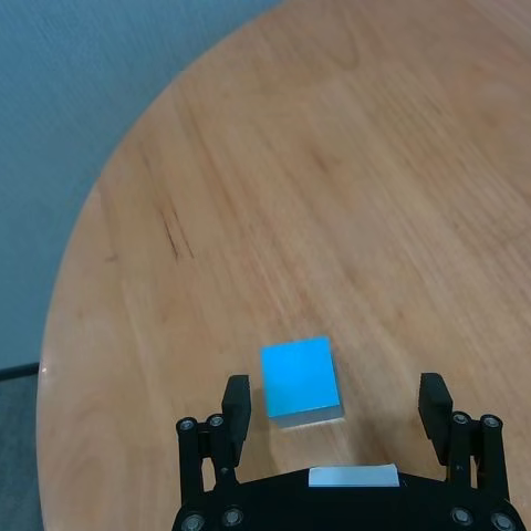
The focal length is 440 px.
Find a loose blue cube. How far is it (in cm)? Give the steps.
Location: (302, 381)
Edges: (292, 341), (307, 423)
Size in the image = √((307 − 292)² + (423 − 341)²) = 83 px
Real size ≈ 3.7 cm
Distance = focal length × real size / size in the image = 440 × 3.7 / 83 = 19.6 cm
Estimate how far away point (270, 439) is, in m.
0.200
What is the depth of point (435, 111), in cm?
28.4
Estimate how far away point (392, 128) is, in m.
0.281
